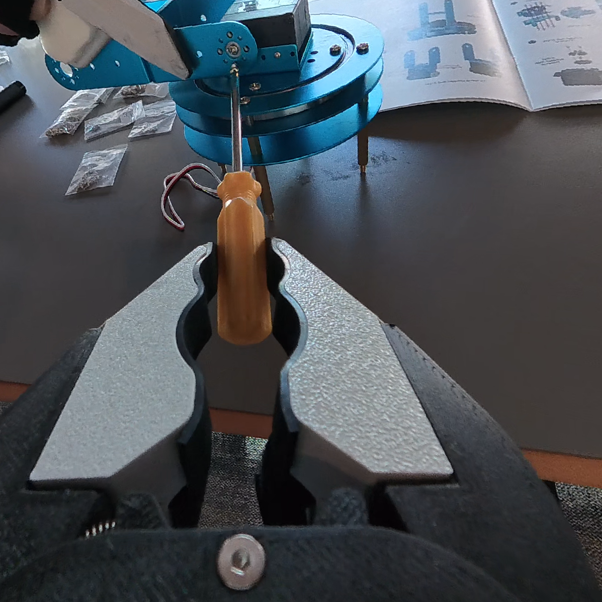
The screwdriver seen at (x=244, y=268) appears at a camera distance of 135 millimeters.
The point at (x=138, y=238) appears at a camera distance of 254 millimeters.
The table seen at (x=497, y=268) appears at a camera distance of 210 millimeters.
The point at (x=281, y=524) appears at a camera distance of 201 millimeters.
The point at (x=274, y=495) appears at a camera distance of 203 millimeters.
